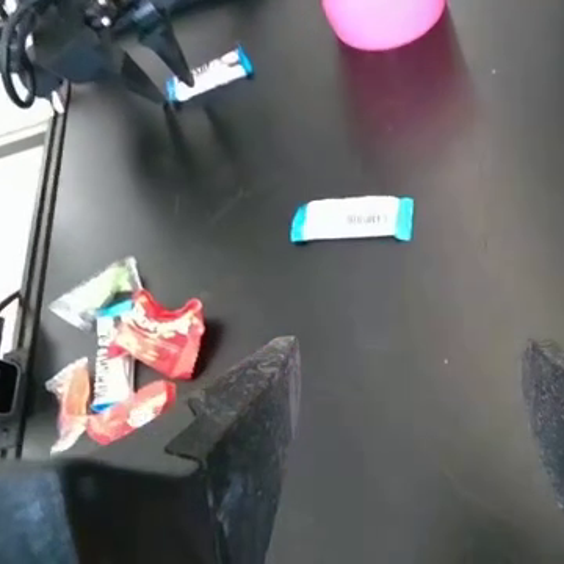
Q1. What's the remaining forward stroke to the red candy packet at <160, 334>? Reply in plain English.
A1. 235 millimetres forward.

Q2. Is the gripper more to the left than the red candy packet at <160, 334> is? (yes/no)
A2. no

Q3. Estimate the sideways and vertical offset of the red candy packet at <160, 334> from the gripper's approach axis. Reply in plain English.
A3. Go 156 millimetres left and 112 millimetres down.

